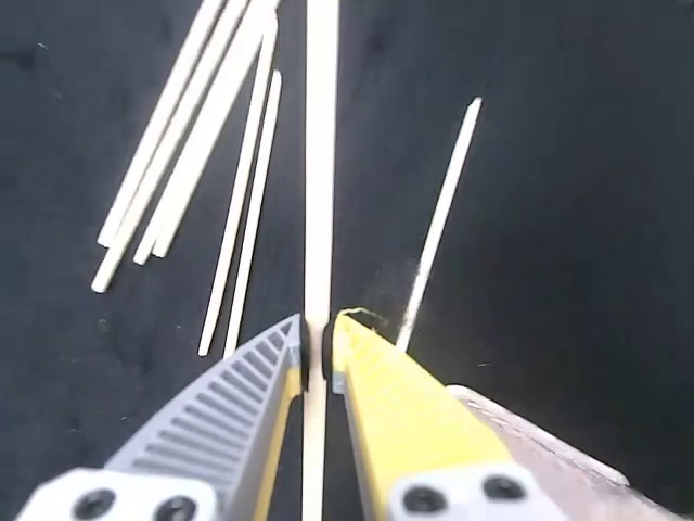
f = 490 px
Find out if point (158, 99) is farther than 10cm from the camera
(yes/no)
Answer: Yes
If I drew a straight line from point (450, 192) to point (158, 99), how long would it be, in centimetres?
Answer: About 17.4cm
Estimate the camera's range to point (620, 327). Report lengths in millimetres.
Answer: About 311mm
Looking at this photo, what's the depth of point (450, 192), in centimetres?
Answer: About 29.3cm
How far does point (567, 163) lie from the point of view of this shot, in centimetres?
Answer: About 30.1cm
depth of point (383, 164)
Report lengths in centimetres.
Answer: About 28.8cm
